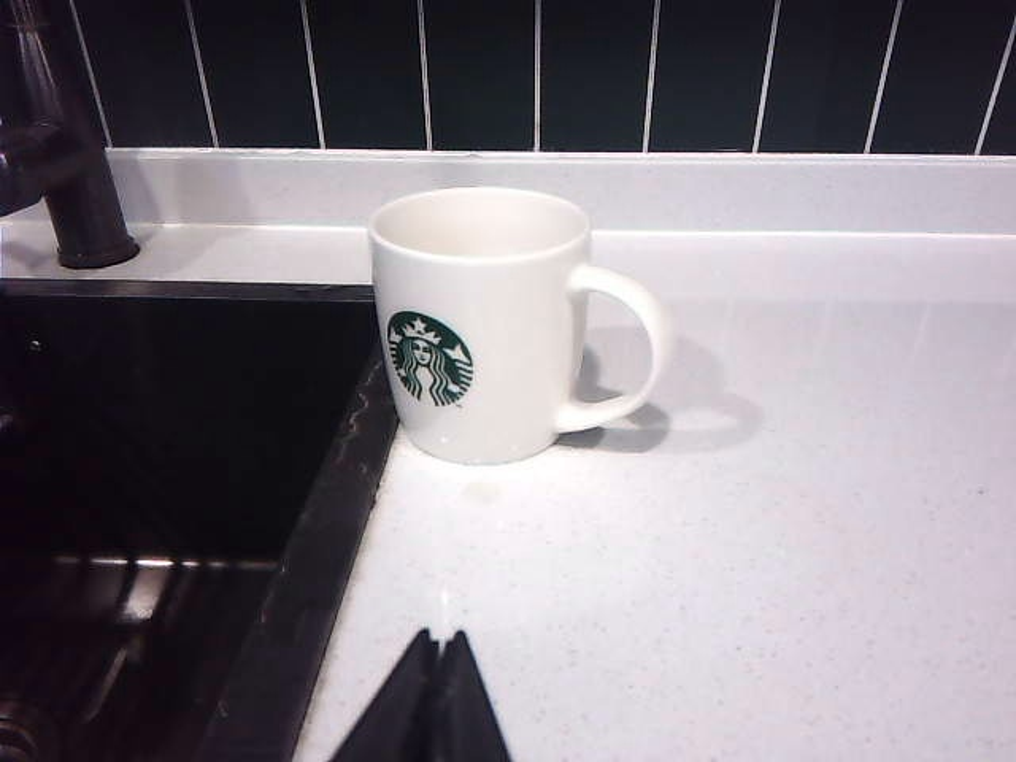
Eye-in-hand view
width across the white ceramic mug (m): 0.106
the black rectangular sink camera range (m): 0.462
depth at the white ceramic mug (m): 0.255
